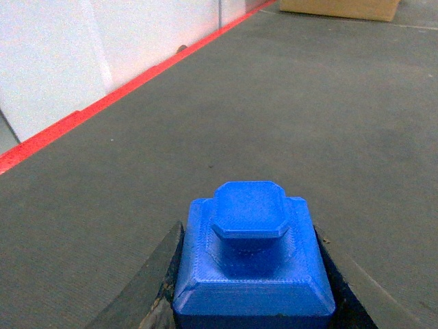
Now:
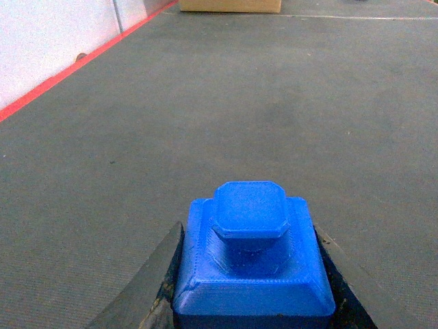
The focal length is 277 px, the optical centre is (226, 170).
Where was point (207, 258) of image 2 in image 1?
moved
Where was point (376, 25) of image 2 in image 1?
out of view
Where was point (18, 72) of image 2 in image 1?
[130, 59]
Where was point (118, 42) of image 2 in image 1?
[216, 38]
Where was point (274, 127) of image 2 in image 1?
[389, 158]
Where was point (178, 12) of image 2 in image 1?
[277, 12]
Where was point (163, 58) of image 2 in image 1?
[263, 60]
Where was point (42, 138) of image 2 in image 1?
[145, 128]
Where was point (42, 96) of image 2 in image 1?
[147, 84]
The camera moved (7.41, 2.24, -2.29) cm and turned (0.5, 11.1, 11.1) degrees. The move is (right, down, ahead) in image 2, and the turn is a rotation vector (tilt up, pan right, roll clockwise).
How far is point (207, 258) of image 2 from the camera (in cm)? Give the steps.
Match in image 1: it moved, so can't triangulate
Estimated depth ≈ 7.7 cm
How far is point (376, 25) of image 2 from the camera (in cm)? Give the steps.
Match in image 1: out of view, so can't triangulate
Estimated depth ≈ 102.7 cm
